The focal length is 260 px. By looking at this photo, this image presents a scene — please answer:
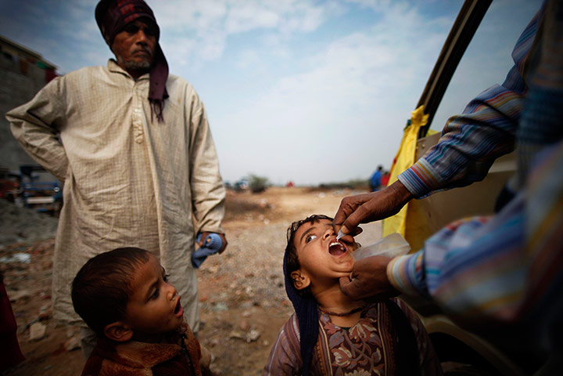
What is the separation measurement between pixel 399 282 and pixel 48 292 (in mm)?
5177

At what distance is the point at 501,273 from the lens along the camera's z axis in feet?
1.48

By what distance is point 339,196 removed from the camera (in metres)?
17.1

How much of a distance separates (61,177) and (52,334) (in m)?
2.20

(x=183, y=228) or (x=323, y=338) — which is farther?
(x=183, y=228)

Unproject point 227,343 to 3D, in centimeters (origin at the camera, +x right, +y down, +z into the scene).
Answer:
(-60, 174, 289)

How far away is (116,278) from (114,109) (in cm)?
147

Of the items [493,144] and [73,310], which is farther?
[73,310]

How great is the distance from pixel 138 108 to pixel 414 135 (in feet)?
7.98

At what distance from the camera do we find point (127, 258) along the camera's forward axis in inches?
51.1

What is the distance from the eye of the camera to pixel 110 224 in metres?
2.01

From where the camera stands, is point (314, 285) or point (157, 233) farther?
point (157, 233)

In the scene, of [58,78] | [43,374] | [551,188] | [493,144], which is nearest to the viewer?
[551,188]

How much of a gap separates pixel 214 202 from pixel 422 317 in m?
1.94

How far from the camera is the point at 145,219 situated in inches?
82.0

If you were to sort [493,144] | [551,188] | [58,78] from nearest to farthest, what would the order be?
[551,188] < [493,144] < [58,78]

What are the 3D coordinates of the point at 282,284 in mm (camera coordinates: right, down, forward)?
(19, 1585, 4230)

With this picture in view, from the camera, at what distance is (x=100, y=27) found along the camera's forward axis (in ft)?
7.50

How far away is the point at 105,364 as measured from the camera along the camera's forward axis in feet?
3.91

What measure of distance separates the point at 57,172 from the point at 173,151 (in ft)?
2.99

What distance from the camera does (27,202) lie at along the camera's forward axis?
8.73 meters

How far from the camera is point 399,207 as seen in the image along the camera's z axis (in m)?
1.40

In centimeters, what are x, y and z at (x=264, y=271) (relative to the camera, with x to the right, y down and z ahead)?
(-31, 155, 481)
